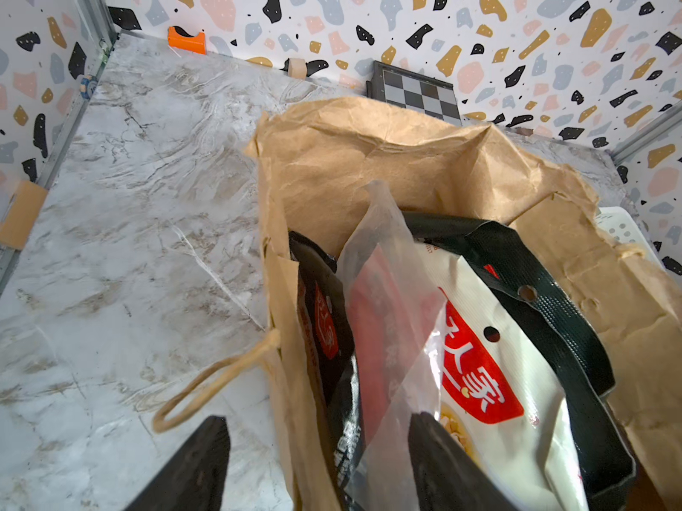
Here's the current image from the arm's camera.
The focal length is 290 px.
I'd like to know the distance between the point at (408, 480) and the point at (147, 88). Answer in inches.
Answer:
approximately 22.3 in
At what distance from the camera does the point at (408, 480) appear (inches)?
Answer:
approximately 3.4 in
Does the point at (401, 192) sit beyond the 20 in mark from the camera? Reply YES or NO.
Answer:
NO
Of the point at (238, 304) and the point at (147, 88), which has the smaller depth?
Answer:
the point at (238, 304)
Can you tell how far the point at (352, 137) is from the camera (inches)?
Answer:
approximately 6.0 in
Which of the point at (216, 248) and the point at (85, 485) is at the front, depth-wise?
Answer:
the point at (85, 485)
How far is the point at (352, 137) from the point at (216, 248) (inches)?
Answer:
approximately 11.0 in
